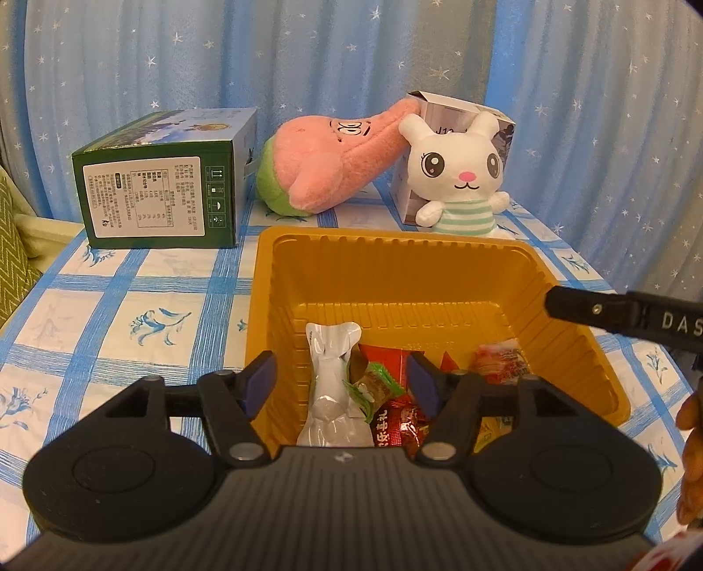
Prompt: The spot at pixel (561, 97) vs the spot at pixel (479, 288), which is nearer the lens? Reply in plain English.
Response: Looking at the spot at pixel (561, 97) and the spot at pixel (479, 288), what sits nearer the lens is the spot at pixel (479, 288).

Prompt: Would you say the spot at pixel (396, 188) or the spot at pixel (470, 309) is farther from the camera? Reply in plain English.
Response: Of the spot at pixel (396, 188) and the spot at pixel (470, 309), the one sitting further away is the spot at pixel (396, 188).

Prompt: Camera distance of the spot at pixel (460, 27)? (in inches) Reply in plain English.
Response: In camera coordinates, the spot at pixel (460, 27) has a depth of 16.7 inches.

Prompt: What's the z-distance of the spot at pixel (261, 48) from the camera? (in inches) Reply in plain English.
Response: The spot at pixel (261, 48) is at a depth of 21.2 inches.

Prompt: So how far away from us is the spot at pixel (578, 134) in this picture? (in inches) Reply in plain English.
Response: Measured from the camera, the spot at pixel (578, 134) is 20.8 inches away.

Prompt: How long would a straight line from the spot at pixel (460, 27) to the spot at pixel (561, 97) be? (in inches) Reply in plain English.
Response: distance from the spot at pixel (460, 27) to the spot at pixel (561, 97) is roughly 10.9 inches

